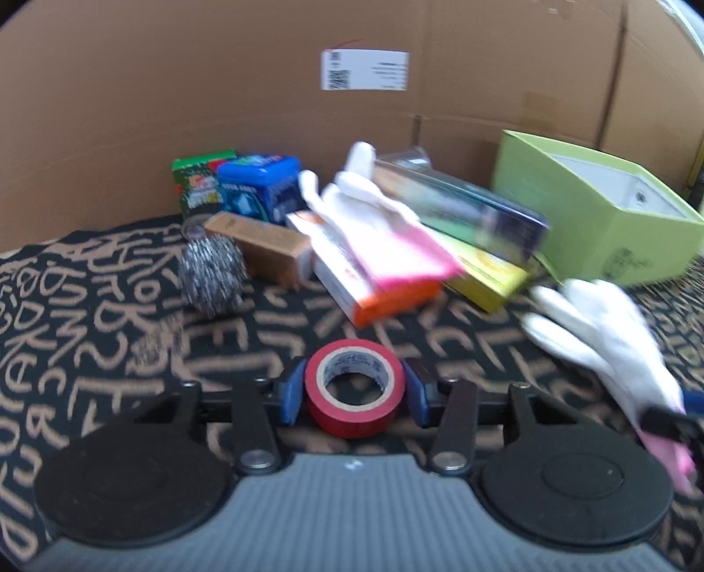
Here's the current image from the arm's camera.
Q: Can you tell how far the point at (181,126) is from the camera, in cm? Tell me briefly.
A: Roughly 24.4 cm.
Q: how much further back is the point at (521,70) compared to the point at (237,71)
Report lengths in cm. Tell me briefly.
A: 5.3 cm more distance.
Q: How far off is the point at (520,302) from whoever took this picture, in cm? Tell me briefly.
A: Approximately 22.7 cm.
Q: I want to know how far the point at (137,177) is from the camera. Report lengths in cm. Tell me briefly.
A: That's 25.9 cm.
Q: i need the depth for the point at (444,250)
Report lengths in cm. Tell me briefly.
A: The camera is 19.7 cm from the point at (444,250).
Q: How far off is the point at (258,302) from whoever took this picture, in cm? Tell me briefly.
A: Estimated at 21.0 cm.
